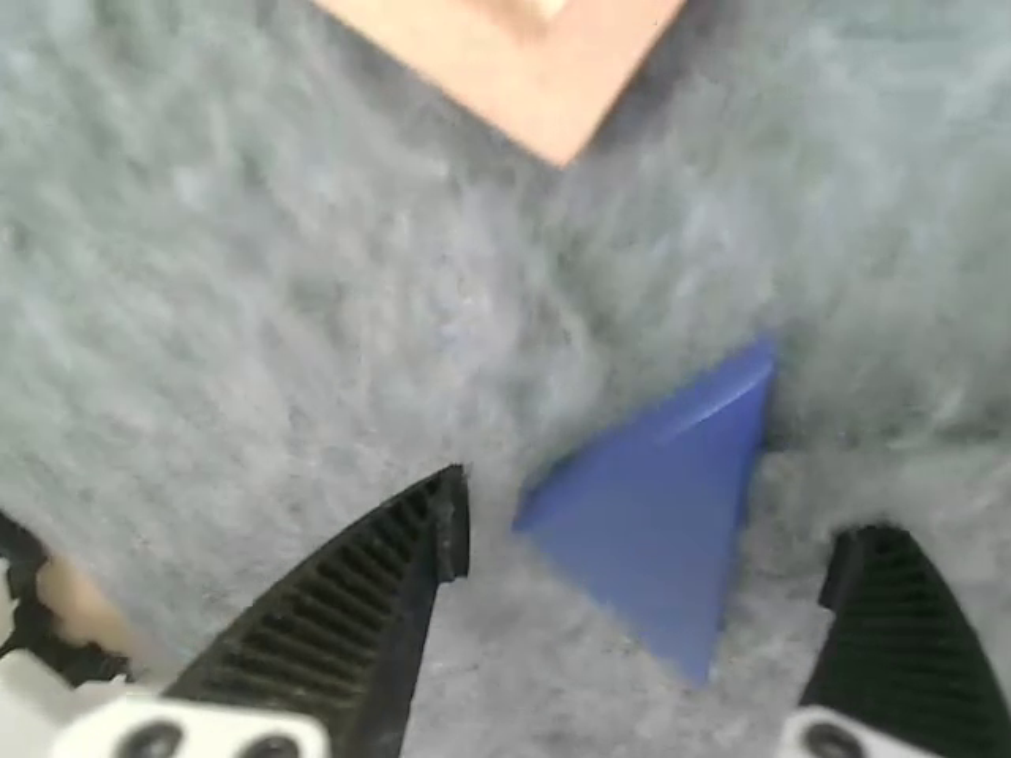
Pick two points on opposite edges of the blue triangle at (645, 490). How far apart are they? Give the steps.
Real span ≈ 3.2 cm
Edge pixels: (552, 468), (744, 515)
Apparent span = √((744 − 552)² + (515 − 468)²) = 198 px
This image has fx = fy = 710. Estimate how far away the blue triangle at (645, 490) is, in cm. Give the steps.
Depth = focal length × real span / apparent span = 710 × 3.2 / 198 = 11.5 cm
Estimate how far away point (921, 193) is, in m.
0.09
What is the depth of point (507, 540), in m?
0.13
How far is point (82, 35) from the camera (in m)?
0.10
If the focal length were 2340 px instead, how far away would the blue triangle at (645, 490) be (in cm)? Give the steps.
Depth = focal length × real span / apparent span = 2340 × 3.2 / 198 = 37.8 cm
